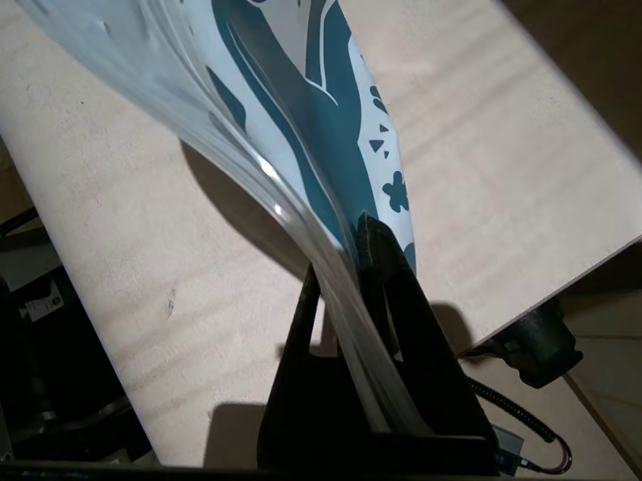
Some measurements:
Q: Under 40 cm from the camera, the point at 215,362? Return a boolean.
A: true
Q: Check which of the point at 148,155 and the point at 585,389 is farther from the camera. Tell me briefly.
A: The more distant is the point at 585,389.
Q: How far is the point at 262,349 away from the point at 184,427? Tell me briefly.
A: Just about 3.8 cm.
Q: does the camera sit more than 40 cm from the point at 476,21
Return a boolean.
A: false
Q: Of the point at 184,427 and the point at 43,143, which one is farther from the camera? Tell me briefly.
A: The farther one is the point at 43,143.
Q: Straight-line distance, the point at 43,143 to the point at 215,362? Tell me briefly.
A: The distance is about 11.6 cm.
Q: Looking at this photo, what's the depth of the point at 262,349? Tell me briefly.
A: I'd estimate 15.3 cm.
